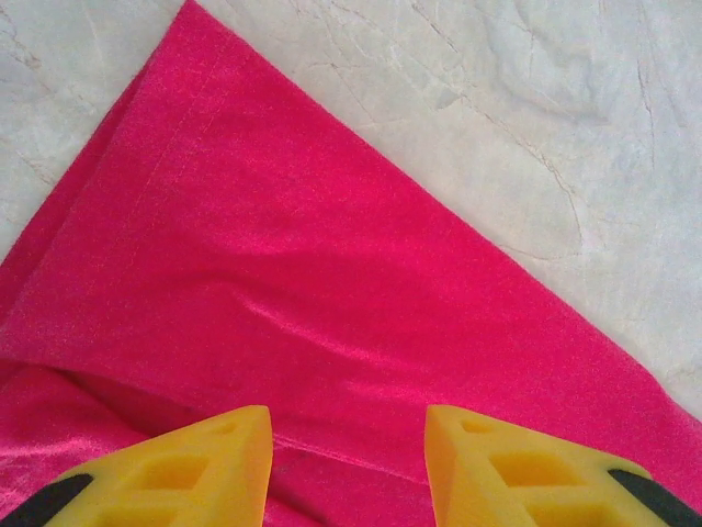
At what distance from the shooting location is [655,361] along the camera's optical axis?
24.4cm

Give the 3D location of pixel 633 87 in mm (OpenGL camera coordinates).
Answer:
(132, 81, -195)

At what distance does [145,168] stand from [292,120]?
0.162ft

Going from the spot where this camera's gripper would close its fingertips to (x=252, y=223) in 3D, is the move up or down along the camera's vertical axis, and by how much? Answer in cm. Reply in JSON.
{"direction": "up", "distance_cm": 4.9}

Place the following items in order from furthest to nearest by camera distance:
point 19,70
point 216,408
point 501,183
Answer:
point 501,183, point 216,408, point 19,70

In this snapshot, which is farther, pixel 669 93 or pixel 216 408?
pixel 669 93

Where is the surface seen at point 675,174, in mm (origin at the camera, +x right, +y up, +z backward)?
(168, 46, -217)

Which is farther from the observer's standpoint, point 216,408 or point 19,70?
point 216,408

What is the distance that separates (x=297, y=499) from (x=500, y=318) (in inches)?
4.52

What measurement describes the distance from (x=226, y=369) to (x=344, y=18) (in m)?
0.129

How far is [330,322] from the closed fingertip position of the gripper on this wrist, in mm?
72

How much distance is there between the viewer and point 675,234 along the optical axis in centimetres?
22.7

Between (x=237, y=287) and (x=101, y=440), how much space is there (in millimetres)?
67

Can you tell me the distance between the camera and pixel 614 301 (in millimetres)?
221

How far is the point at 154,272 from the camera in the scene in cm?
13.9

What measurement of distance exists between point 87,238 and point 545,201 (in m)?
0.180

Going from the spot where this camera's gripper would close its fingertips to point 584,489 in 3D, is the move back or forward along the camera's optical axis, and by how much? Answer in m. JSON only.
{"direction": "back", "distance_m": 0.034}

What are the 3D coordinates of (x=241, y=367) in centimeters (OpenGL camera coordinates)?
(-3.7, -3.7, -15.5)

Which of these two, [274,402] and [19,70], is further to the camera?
[274,402]

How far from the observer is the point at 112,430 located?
0.470ft

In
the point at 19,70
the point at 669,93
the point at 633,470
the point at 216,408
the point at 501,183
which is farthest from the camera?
the point at 669,93

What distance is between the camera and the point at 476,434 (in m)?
0.075

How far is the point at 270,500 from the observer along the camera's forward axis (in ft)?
0.548

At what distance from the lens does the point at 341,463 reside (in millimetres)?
176

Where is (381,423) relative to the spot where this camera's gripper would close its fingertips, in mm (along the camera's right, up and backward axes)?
(14, -31, -87)

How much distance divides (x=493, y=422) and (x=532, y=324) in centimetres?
13.4

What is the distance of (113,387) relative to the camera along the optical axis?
0.144 metres
